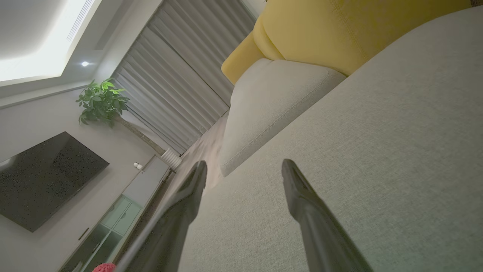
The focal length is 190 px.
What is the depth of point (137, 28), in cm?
321.0
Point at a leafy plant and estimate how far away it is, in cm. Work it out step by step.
Location: (102, 102)
Endpoints: (85, 124), (115, 87)
Span in pixels = √((115 − 85)² + (124 − 87)²) = 48 px
True span ≈ 79.4 cm
Depth = focal length × true span ÷ span in pixels = 190 × 79.4 ÷ 48 = 314.3 cm
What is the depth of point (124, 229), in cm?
206.4
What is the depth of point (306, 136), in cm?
34.0
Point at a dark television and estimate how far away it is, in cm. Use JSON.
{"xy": [42, 181], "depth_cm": 195.8}
